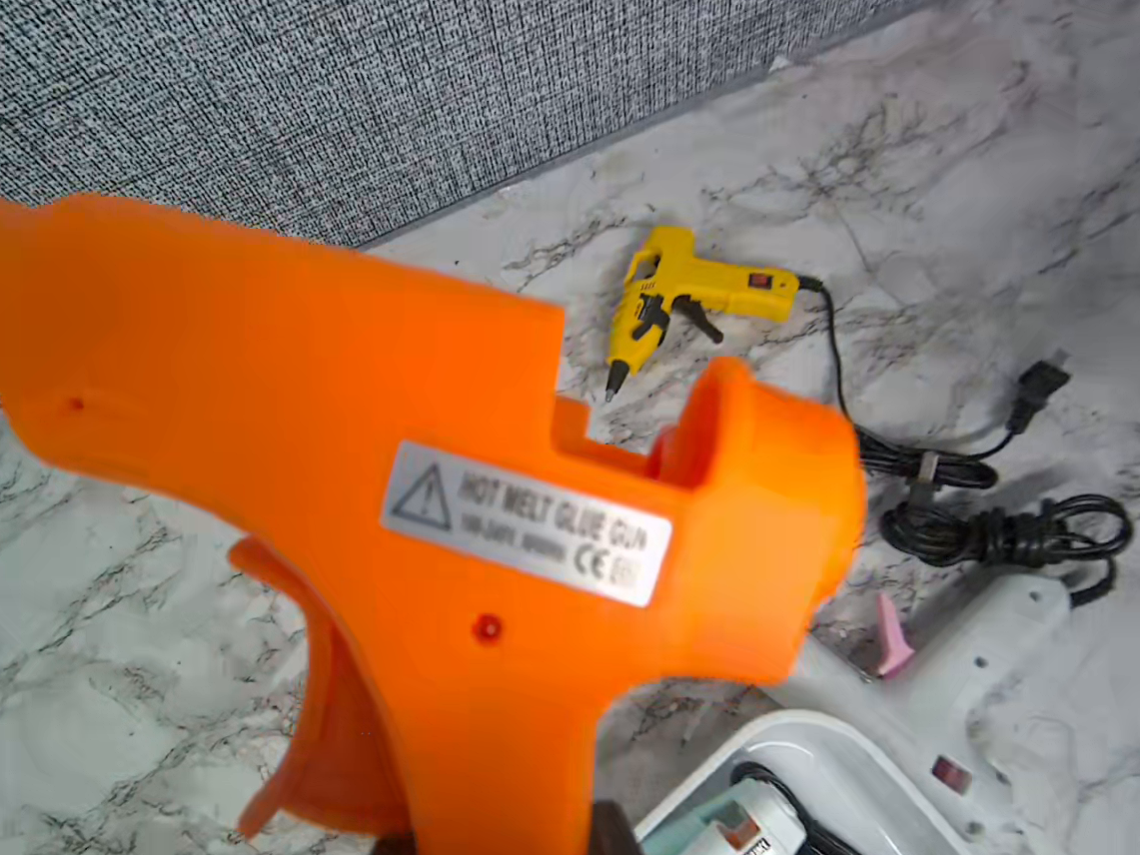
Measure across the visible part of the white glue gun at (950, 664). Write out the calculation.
Actual span ≈ 12.5 cm
Edges: (887, 753), (1016, 573)
Apparent span = √((1016 − 887)² + (753 − 573)²) = 221 px
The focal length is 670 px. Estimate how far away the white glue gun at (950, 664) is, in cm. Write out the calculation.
Depth = focal length × actual span ÷ apparent span = 670 × 12.5 ÷ 221 = 37.9 cm
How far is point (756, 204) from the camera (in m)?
0.49
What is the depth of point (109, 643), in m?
0.49
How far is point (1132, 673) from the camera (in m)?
0.38
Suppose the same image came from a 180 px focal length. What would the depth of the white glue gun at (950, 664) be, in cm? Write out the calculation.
Depth = focal length × actual span ÷ apparent span = 180 × 12.5 ÷ 221 = 10.2 cm
